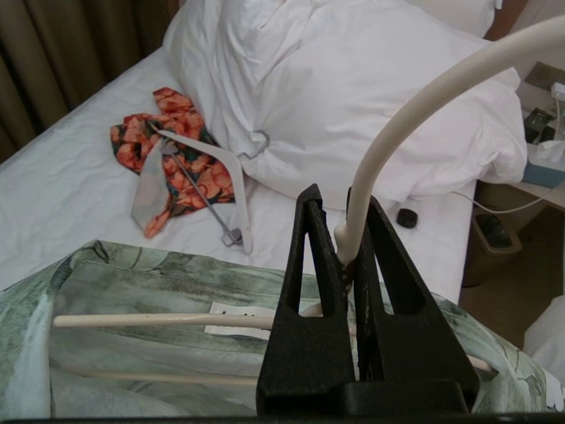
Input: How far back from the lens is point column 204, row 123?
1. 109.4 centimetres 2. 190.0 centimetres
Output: 1
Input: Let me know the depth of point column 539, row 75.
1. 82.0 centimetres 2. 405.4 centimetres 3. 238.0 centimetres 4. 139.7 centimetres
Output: 4
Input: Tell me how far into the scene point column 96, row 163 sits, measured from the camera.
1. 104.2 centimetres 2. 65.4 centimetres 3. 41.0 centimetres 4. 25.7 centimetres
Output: 1
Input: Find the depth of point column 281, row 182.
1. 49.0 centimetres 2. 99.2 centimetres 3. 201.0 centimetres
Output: 2
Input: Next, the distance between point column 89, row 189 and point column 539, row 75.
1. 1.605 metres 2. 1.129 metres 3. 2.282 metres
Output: 1
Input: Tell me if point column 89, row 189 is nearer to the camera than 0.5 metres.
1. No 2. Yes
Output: 1
